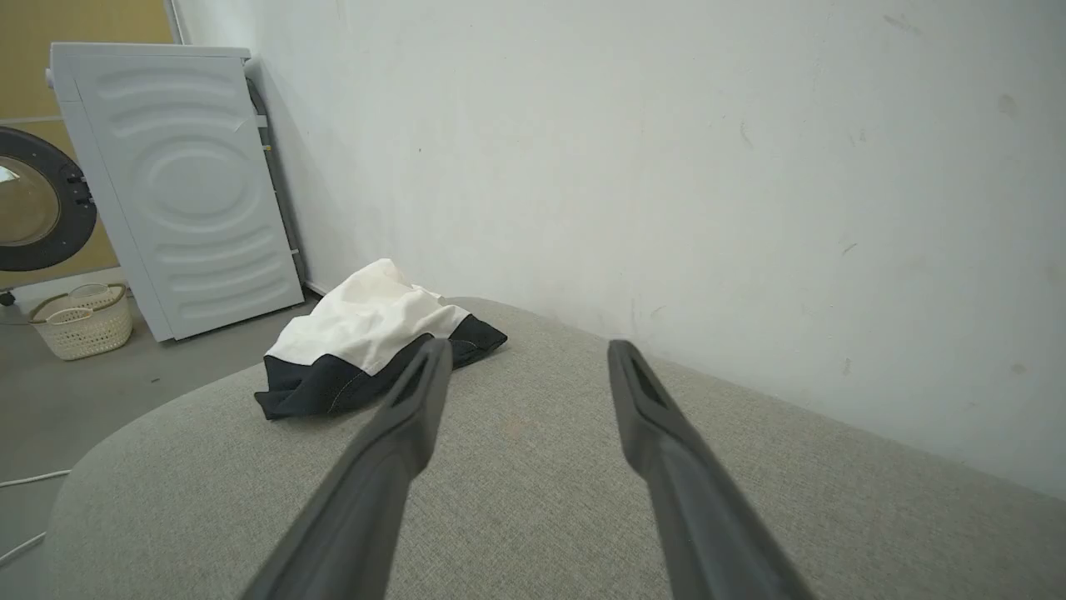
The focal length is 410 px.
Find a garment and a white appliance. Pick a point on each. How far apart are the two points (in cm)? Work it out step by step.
Garment: at (342, 351), depth ≈ 34.9 cm
White appliance: at (156, 109), depth ≈ 114.3 cm
Gap across the image ≈ 109.8 cm
Depth gap = 114.3 − 34.9 = 79.4 cm
Straight-line distance = √(gap across the image² + depth gap²) = √(109.8² + 79.4²) = 135.5 cm
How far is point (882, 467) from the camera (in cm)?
28.8
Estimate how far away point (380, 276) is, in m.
0.497
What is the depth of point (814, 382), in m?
0.455
